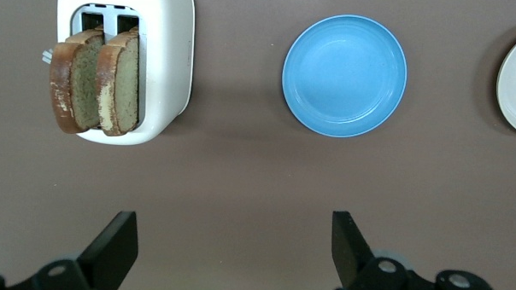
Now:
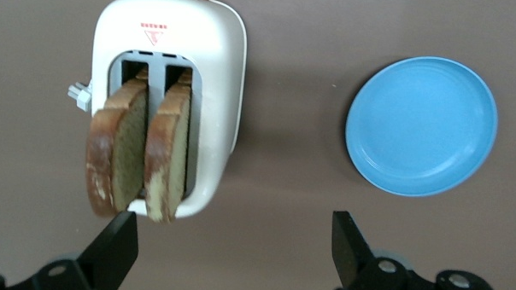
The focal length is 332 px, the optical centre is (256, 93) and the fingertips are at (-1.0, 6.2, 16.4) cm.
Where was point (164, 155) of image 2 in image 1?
[110, 73]
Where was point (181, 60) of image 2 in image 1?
[129, 11]
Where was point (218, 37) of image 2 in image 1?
out of view
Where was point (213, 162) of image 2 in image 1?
[159, 93]
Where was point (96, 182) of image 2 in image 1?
[59, 97]
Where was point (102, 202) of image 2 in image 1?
[64, 115]
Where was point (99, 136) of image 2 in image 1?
[60, 61]
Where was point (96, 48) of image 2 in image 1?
[59, 3]
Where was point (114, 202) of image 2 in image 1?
[74, 116]
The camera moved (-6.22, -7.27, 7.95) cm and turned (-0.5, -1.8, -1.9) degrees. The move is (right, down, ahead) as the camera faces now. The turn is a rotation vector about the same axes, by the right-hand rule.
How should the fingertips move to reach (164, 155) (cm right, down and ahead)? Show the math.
In image 1: (110, 73)
Lens distortion: small
Corrected for the turn = (110, 73) rotated by (0.5, 1.8, 1.9) degrees = (123, 66)
Shift in y = 66 − 155 = -89 px
Pixels from centre = 66 − 93 = -27 px
Depth = (focal length × move down − pixels from centre × move ahead) / shift = (332 × (-7.27) − (-27) × 7.95) / (-89) = (-2413.64 − (-214.65)) / (-89) = -2198.99 / (-89) = 24.7 cm
Right of the camera = (x − centre x) × depth / focal length = (164 − 256) × 24.7 / 332 = -6.8 cm
Down from the camera = (y − centre y) × depth / focal length = (155 − 93) × 24.7 / 332 = 4.6 cm
From the fingertips = (right, down, depth) − fingertips = (-6.8, 4.6, 24.7) − (-1.0, 6.2, 16.4) = (-5.8, -1.6, 8.3) cm
Between the fingers? no
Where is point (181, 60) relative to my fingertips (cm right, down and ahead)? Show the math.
In image 1: (129, 11)
Lens distortion: small
Corrected for the turn = (129, 11) rotated by (0.5, 1.8, 1.9) degrees = (143, 5)
Shift in y = 5 − 60 = -55 px
Pixels from centre = 5 − 93 = -88 px
Depth = (focal length × move down − pixels from centre × move ahead) / shift = (332 × (-7.27) − (-88) × 7.95) / (-55) = (-2413.64 − (-699.6)) / (-55) = -1714.04 / (-55) = 31.2 cm
Right of the camera = (x − centre x) × depth / focal length = (181 − 256) × 31.2 / 332 = -7.0 cm
Down from the camera = (y − centre y) × depth / focal length = (60 − 93) × 31.2 / 332 = -3.1 cm
From the fingertips = (right, down, depth) − fingertips = (-7.0, -3.1, 31.2) − (-1.0, 6.2, 16.4) = (-6.0, -9.3, 14.8) cm
Between the fingers? no
